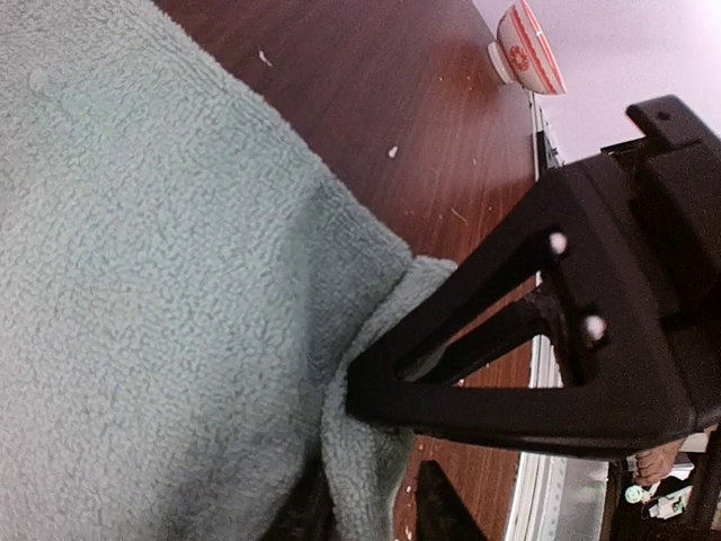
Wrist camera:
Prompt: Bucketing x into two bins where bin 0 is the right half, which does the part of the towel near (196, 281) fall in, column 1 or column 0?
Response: column 1

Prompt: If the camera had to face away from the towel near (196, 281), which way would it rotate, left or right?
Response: right

